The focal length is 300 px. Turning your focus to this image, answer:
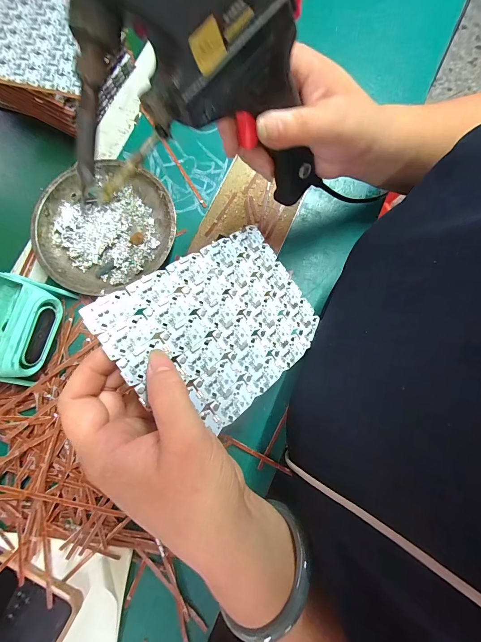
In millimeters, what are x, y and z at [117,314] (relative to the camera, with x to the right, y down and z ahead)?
(-73, -4, 181)

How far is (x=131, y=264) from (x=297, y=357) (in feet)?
0.66

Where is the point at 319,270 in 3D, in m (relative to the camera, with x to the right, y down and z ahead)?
(0.086, -0.055, 0.332)

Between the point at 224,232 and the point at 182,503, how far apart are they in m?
0.26

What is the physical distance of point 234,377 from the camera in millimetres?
203

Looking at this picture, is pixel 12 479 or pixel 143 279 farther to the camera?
pixel 12 479

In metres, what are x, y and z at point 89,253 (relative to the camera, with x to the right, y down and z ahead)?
(-0.160, -0.071, 0.323)

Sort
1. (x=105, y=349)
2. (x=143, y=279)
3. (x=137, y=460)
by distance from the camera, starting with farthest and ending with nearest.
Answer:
(x=143, y=279) → (x=105, y=349) → (x=137, y=460)

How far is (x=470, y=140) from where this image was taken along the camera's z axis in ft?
0.62

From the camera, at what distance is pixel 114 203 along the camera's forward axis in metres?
0.34

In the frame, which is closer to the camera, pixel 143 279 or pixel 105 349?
pixel 105 349

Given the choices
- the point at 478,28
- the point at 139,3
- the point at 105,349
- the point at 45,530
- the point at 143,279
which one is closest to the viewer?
the point at 139,3

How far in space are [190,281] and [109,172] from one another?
214mm

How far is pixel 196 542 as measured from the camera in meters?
0.14

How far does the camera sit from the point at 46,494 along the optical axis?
270 millimetres

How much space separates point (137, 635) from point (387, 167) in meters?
0.47

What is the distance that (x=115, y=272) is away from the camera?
12.57 inches

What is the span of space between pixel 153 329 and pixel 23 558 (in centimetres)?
25.8

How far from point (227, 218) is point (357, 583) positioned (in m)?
0.31

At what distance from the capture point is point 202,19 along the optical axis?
0.437 feet

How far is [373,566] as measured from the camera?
5.71 inches

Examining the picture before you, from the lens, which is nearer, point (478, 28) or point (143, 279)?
point (143, 279)

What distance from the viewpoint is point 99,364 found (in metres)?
0.17
